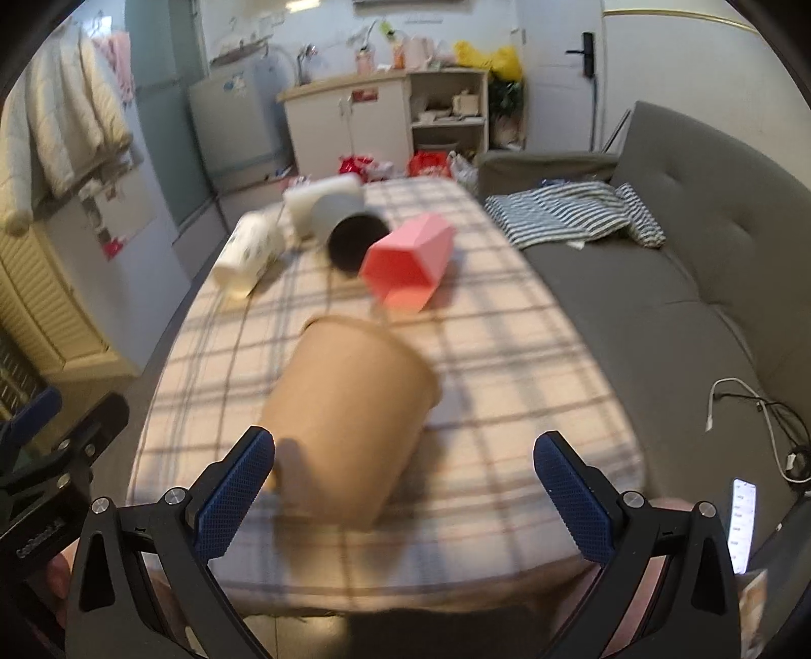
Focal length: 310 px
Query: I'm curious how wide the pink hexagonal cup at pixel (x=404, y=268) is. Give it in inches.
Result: 2.3 in
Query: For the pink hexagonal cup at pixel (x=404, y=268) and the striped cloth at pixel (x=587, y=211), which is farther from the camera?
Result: the striped cloth
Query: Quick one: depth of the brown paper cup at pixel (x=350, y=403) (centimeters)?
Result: 13.0 cm
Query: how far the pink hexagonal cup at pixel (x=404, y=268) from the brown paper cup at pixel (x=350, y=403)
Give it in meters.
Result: 0.155 m
